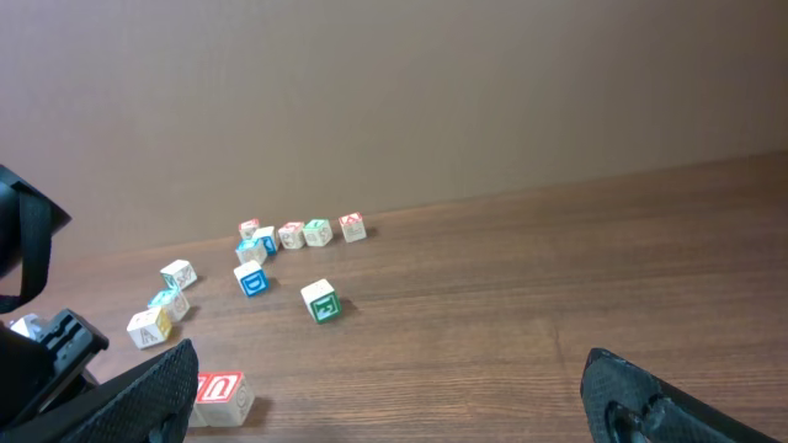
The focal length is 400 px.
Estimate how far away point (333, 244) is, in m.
0.583
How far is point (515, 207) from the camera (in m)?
0.564
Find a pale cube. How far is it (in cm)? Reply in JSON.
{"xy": [318, 234], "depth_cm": 58.0}
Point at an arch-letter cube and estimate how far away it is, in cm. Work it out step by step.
Position in the image: (149, 327)
Endpoints: (143, 311), (155, 343)
Size in pixels = √((155 − 143)² + (343 − 311)²) = 34 px
Actual size ≈ 3.9 cm
Depth = focal length × actual size ÷ size in pixels = 400 × 3.9 ÷ 34 = 45.9 cm
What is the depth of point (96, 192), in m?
0.685
